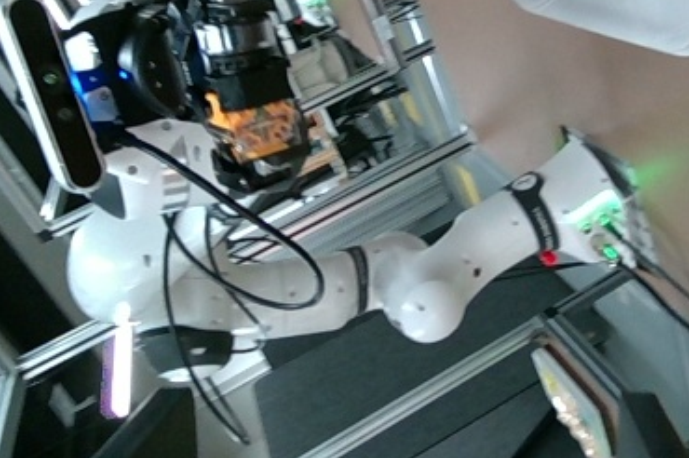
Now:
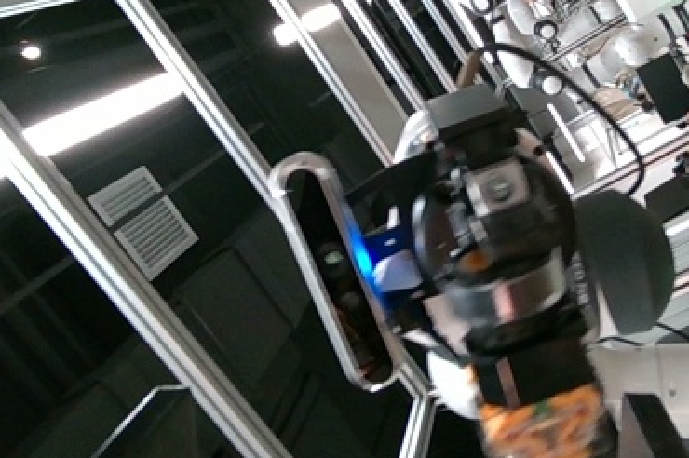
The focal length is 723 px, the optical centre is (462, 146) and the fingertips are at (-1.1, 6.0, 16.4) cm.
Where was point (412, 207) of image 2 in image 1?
[118, 48]
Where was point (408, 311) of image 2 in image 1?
[111, 135]
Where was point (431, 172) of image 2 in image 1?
[137, 18]
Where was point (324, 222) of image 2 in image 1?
[45, 46]
